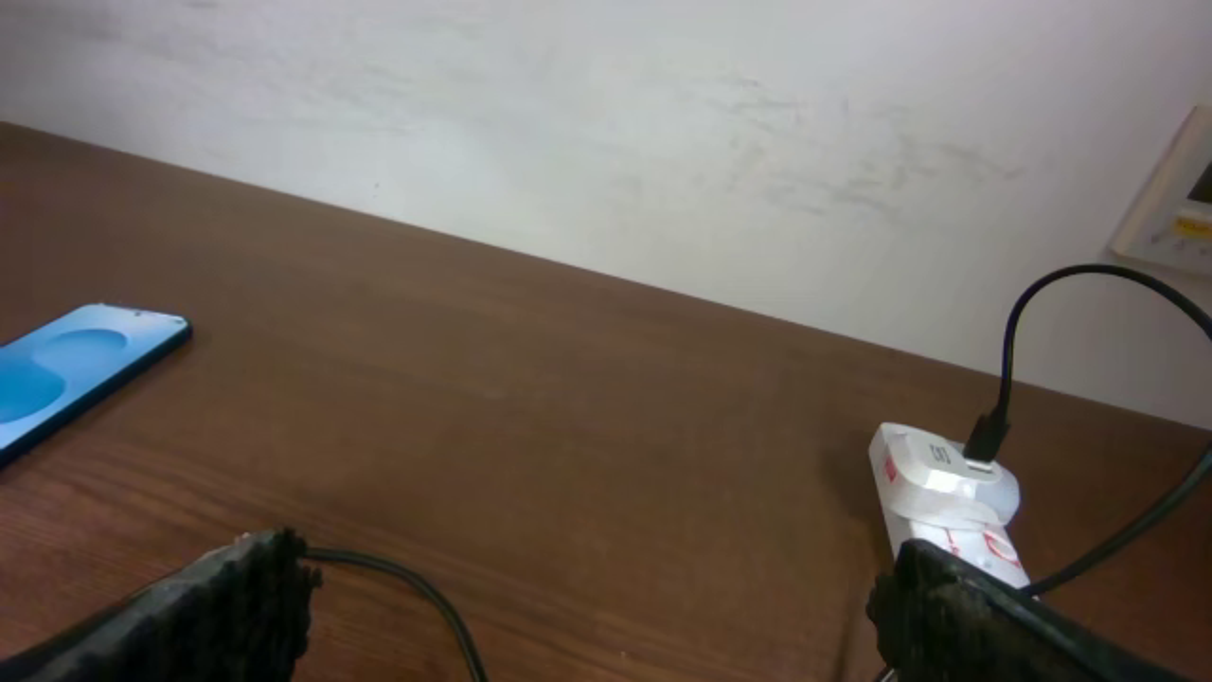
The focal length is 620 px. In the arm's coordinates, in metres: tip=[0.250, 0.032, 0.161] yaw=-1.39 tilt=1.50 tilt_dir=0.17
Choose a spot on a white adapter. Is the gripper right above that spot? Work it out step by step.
White adapter: at (949, 495)
Spot straight below the gripper: below the picture
Gap right in the picture ≈ 0.215 m
Gap up in the picture ≈ 0.186 m
Picture right, in the arm's axes = (cos(yaw), sin(yaw)) = (cos(-1.39), sin(-1.39)) = (0.180, -0.984)
Picture up, in the arm's axes = (-sin(yaw), cos(yaw)) = (0.984, 0.180)
Move = gap right × picture right + gap up × picture up = 0.215 × (0.180, -0.984) + 0.186 × (0.984, 0.180) = (0.222, -0.178) m
New position = tip + move = (0.250, 0.032) + (0.222, -0.178) = (0.472, -0.146) m
Distance to move = √(0.222² + (-0.178)²) = 0.285 m
Lined up (within 0.02 m)? 0.285 ≥ 0.02, so no
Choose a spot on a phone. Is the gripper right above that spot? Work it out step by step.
Phone: at (69, 362)
Spot straight below the gripper: below the picture
Gap right in the picture ≈ -0.289 m
Gap up in the picture ≈ 0.239 m
Picture right, in the arm's axes = (cos(yaw), sin(yaw)) = (cos(-1.39), sin(-1.39)) = (0.180, -0.984)
Picture up, in the arm's axes = (-sin(yaw), cos(yaw)) = (0.984, 0.180)
Move = gap right × picture right + gap up × picture up = -0.289 × (0.180, -0.984) + 0.239 × (0.984, 0.180) = (0.183, 0.327) m
New position = tip + move = (0.250, 0.032) + (0.183, 0.327) = (0.433, 0.359) m
Distance to move = √(0.183² + 0.327²) = 0.375 m
Lined up (within 0.02 m)? 0.375 ≥ 0.02, so no
